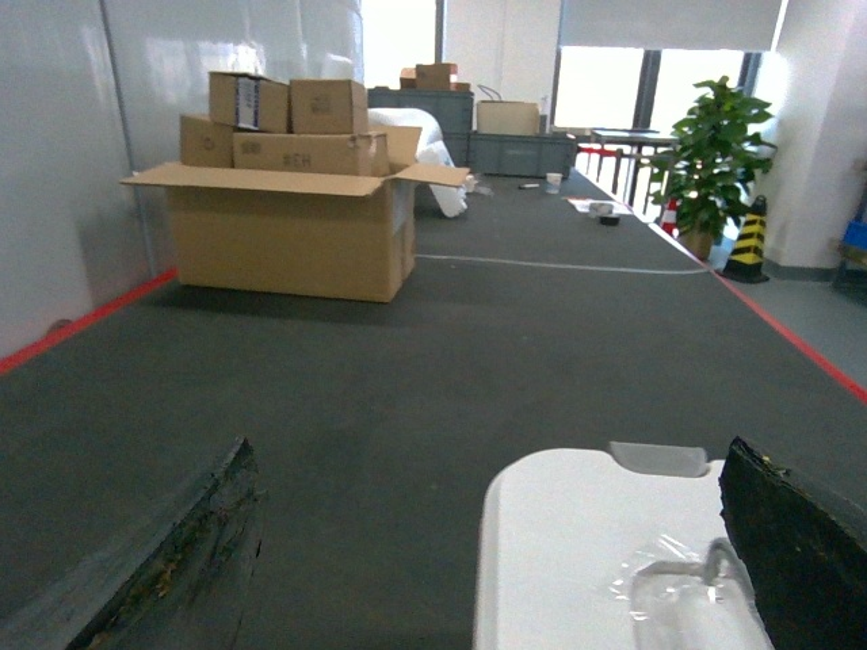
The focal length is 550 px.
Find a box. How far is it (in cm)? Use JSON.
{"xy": [327, 104], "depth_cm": 109.2}
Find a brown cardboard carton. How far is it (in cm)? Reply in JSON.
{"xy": [206, 141], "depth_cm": 107.9}
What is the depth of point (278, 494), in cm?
57.6
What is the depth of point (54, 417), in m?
0.695
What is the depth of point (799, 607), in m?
0.080
